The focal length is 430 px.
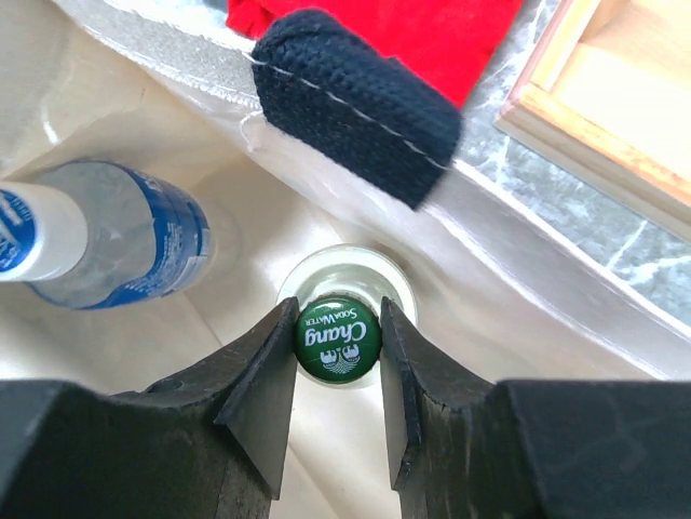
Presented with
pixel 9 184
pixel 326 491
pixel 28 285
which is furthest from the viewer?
pixel 326 491

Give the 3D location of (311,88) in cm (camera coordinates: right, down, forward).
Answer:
(-0.7, -2.8, 7.1)

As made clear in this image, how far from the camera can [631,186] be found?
31.8cm

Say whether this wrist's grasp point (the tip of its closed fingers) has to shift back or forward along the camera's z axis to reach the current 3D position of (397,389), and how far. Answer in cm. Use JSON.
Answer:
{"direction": "back", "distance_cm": 6.3}

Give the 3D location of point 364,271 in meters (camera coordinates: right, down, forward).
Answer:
(0.004, 0.006, 0.161)

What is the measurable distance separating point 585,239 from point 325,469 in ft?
0.92

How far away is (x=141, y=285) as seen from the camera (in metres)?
0.18

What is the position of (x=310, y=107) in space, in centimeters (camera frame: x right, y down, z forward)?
(-0.8, -2.7, 7.5)

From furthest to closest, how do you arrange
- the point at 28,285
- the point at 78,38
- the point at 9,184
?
the point at 28,285
the point at 9,184
the point at 78,38

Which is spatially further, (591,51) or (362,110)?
(591,51)

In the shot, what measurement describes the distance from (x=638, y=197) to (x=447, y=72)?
177 mm

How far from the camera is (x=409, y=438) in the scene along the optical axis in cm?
6.8

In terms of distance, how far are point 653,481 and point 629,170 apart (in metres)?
0.33

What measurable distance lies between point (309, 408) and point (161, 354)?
12.0cm

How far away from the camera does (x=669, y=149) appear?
345mm

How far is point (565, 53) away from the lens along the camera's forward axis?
29.2 cm

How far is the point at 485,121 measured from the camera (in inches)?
13.49

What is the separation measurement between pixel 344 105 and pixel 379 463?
12.65 inches

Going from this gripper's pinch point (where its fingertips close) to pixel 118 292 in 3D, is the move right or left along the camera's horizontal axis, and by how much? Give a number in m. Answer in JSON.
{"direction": "left", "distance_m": 0.090}

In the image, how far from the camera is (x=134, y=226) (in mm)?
161

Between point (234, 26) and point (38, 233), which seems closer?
point (38, 233)

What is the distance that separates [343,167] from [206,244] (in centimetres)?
15.4

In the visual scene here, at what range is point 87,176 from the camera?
0.15 metres

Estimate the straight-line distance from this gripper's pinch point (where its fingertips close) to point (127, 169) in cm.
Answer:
10.3

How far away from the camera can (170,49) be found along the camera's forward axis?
80 mm

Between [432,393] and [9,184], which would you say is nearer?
[432,393]

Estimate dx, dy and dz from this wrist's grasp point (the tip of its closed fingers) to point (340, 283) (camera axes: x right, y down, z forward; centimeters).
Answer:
(0.0, -0.9, 0.6)
